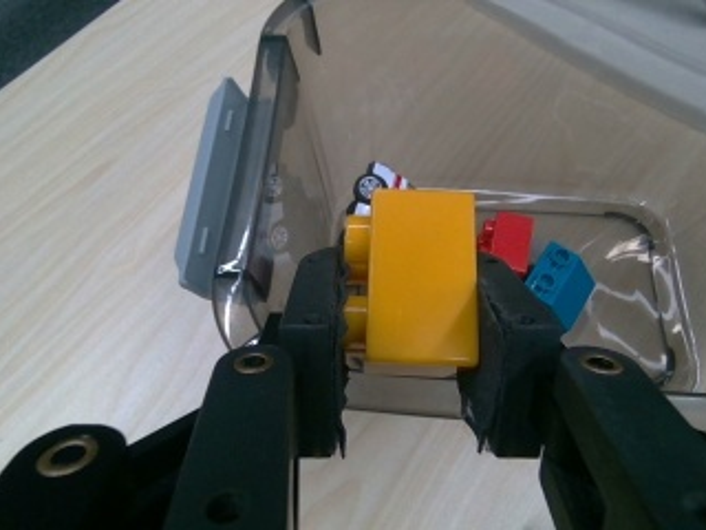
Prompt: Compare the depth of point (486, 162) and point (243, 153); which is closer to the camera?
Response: point (243, 153)

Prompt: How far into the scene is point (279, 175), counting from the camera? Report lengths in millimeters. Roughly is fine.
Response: 177 millimetres

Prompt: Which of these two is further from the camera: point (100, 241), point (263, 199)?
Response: point (100, 241)

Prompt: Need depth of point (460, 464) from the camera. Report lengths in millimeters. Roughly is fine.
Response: 237 millimetres

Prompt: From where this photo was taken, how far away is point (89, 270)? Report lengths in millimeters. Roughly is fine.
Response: 287 millimetres

